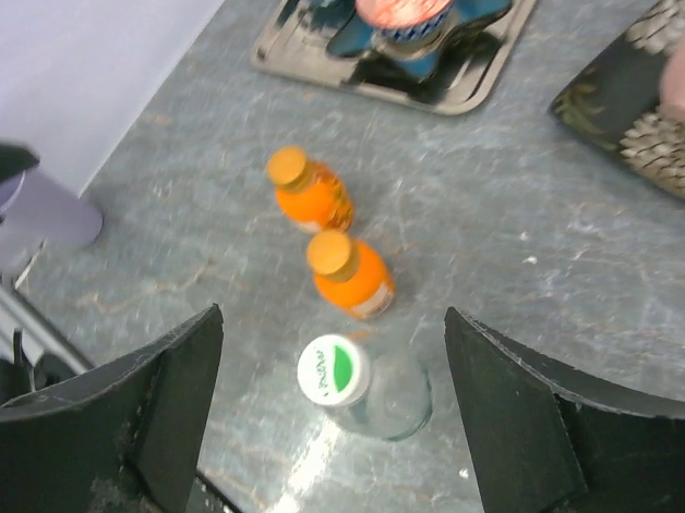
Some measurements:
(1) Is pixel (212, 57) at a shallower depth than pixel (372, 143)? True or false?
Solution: False.
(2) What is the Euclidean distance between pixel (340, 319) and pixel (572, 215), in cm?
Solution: 24.9 cm.
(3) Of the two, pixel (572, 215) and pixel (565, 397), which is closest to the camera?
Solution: Pixel (565, 397).
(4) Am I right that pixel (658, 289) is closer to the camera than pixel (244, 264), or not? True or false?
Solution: True.
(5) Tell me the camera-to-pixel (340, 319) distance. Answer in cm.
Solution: 44.5 cm.
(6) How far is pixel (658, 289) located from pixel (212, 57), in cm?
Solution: 65.0 cm.
